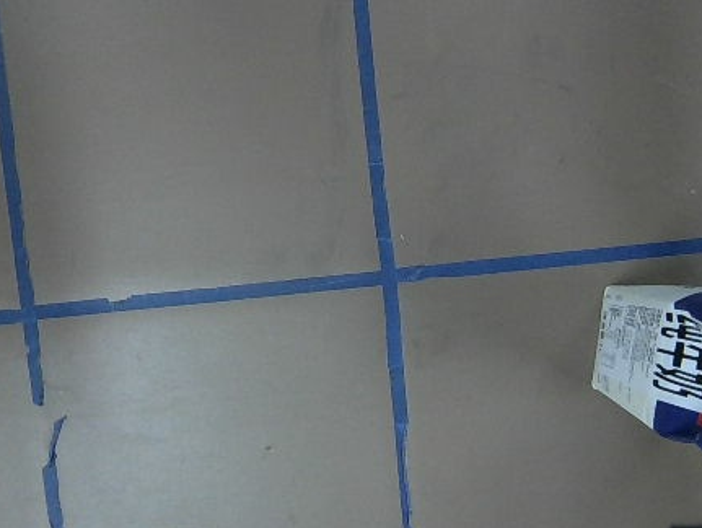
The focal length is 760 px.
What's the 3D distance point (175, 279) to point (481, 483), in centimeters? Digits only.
25.2
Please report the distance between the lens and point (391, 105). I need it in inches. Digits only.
19.8
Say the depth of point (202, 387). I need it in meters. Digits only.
0.520
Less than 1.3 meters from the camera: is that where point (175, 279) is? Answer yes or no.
Yes
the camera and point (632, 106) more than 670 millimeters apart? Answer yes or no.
No
